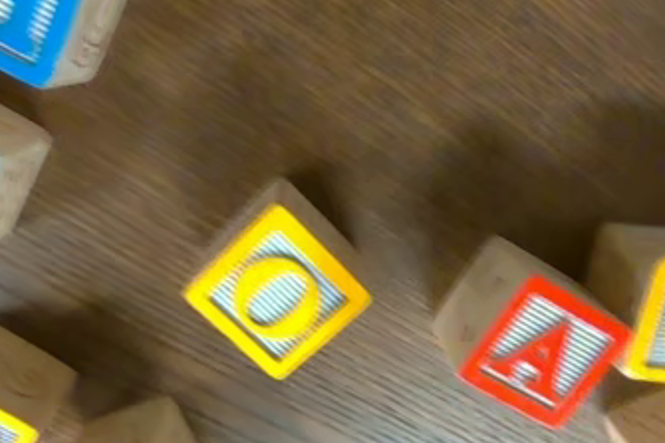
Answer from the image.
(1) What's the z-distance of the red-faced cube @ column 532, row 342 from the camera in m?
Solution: 0.145
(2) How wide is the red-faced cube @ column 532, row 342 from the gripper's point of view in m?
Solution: 0.041
